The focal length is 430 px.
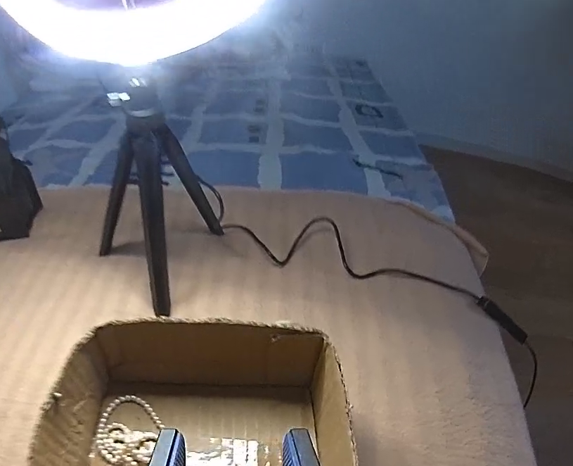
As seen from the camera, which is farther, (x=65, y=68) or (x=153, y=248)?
(x=65, y=68)

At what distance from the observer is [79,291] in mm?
380

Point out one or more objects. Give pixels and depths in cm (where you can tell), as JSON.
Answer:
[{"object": "pale bead necklace", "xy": [124, 436]}, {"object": "blue checked quilt", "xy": [299, 130], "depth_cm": 77.0}, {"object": "open cardboard box", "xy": [331, 369], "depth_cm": 25.6}]

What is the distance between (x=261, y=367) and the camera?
289 mm

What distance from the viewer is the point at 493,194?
1.362m

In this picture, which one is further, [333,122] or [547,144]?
[547,144]

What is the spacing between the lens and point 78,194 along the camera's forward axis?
523 mm

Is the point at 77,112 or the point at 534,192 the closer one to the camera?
the point at 77,112

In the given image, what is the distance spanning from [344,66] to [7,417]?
1.280 m

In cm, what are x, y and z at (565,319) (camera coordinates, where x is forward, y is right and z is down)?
(89.2, 69.3, 16.6)

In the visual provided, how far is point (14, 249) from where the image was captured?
430mm

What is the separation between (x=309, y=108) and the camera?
0.887m

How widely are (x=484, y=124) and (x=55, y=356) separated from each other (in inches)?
65.88

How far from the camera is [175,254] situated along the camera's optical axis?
1.429ft

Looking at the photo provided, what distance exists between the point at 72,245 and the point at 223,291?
0.189 m

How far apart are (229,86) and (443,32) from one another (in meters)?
0.893

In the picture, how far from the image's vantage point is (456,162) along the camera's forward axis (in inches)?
60.56

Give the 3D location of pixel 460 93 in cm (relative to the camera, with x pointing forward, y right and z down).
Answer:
(150.4, 66.3, -55.6)
